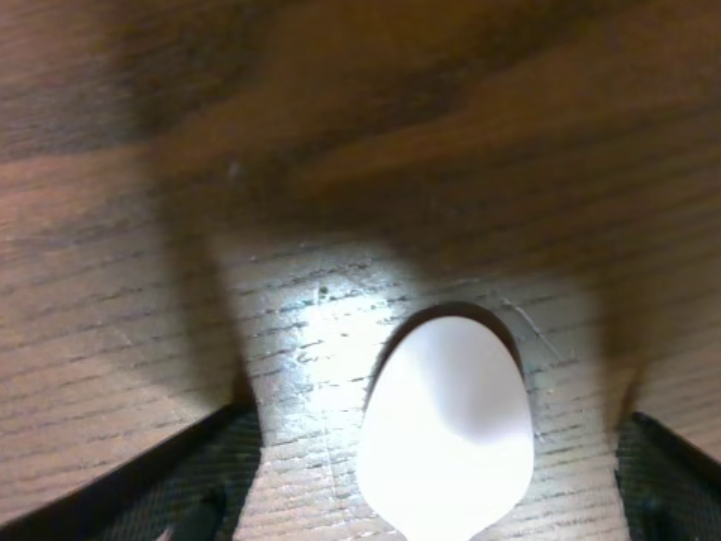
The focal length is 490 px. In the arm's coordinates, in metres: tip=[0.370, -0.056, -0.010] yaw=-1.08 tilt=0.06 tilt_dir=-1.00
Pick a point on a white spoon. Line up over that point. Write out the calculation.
White spoon: at (443, 474)
Going straight down, the gripper lands at: (433, 447)
Error right in the image ~ 0.002 m
Error up in the image ~ -0.003 m
Image right, in the arm's axes = (cos(yaw), sin(yaw)) = (cos(-1.08), sin(-1.08)) = (0.471, -0.882)
Image up, in the arm's axes = (-sin(yaw), cos(yaw)) = (0.882, 0.471)
Move = error right * image right + error up * image up = 0.002 * (0.471, -0.882) + (-0.003) * (0.882, 0.471) = (-0.002, -0.003) m
Target = tip + move = (0.370, -0.056) + (-0.002, -0.003) = (0.368, -0.059) m
Distance to move = sqrt((-0.002)**2 + (-0.003)**2) = 0.004 m
Already lined up (within 0.02 m)? 0.004 < 0.02, so yes
